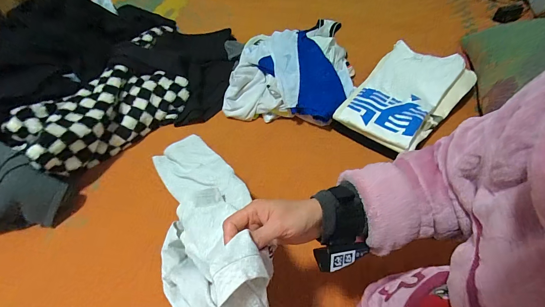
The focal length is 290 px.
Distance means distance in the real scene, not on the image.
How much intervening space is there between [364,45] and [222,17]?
648 millimetres

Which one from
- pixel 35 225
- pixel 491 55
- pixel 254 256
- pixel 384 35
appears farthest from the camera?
pixel 384 35

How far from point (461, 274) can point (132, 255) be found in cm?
55.7

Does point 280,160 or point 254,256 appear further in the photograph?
point 280,160

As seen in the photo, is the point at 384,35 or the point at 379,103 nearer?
the point at 379,103

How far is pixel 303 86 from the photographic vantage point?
788 millimetres

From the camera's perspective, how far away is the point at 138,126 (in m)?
0.77

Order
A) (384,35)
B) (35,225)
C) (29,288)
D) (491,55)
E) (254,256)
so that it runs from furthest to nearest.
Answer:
(384,35) → (491,55) → (35,225) → (29,288) → (254,256)

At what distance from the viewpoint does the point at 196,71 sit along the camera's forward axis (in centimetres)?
85.7

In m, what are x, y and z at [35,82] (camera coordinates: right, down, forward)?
(-0.599, -0.178, 0.737)

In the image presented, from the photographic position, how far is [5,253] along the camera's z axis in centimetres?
59.0

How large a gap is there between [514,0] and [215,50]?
1048 millimetres

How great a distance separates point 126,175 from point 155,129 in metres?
0.16

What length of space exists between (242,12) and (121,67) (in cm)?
72.5

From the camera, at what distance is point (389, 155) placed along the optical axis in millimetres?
680

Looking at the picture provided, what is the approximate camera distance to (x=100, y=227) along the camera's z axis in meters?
0.60

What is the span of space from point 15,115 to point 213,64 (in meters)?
0.49

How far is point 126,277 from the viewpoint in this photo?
1.842ft

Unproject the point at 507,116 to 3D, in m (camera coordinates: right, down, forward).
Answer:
(0.213, -0.034, 0.264)

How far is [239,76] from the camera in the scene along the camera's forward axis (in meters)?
0.82

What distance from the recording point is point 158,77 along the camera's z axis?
79.7 centimetres

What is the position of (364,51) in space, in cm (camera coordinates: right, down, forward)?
(40.5, -44.8, 128.6)

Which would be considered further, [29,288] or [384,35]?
[384,35]
